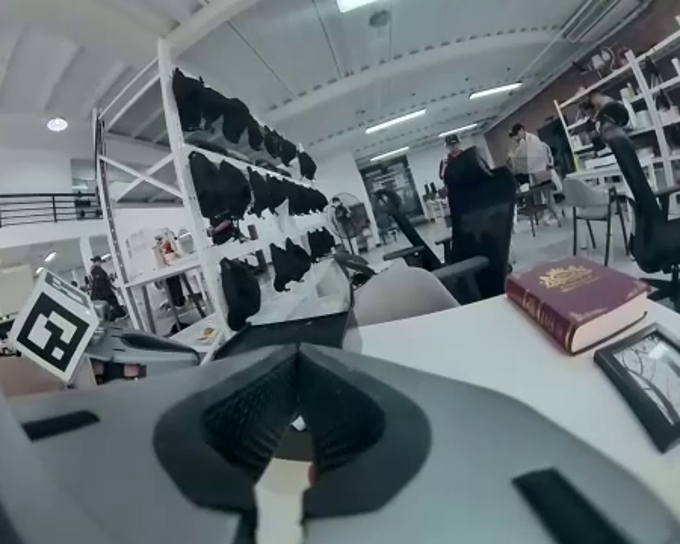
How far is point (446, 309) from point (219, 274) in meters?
0.740

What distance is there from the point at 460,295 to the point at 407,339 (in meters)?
0.506

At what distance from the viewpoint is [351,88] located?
248.3 centimetres

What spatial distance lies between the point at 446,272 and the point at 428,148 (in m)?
4.610

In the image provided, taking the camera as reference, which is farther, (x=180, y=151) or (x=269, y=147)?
(x=269, y=147)

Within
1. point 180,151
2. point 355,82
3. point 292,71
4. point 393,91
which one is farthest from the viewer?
point 393,91

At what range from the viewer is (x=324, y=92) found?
2.529 metres

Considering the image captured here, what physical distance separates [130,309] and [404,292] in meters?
1.176

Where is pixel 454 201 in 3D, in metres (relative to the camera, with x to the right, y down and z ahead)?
(0.608, -0.348, 1.126)

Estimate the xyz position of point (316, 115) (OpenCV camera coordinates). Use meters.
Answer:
(-0.305, -2.502, 3.124)

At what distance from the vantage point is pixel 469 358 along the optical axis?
321 mm

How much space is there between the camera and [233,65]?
5.086ft

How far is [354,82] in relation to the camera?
2.445 metres

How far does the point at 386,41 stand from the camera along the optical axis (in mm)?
1889

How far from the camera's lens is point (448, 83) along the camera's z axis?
309.5 centimetres

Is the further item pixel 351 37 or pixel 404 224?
pixel 351 37

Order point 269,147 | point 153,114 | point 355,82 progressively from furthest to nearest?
point 355,82 → point 269,147 → point 153,114

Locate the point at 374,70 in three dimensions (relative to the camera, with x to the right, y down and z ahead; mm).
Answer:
(569, -2638, 2359)

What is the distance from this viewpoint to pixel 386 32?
1723 mm

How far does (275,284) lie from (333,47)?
2601 mm

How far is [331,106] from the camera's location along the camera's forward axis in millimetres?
2986

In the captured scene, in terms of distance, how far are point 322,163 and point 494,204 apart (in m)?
3.887

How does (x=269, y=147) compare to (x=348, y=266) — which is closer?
(x=269, y=147)
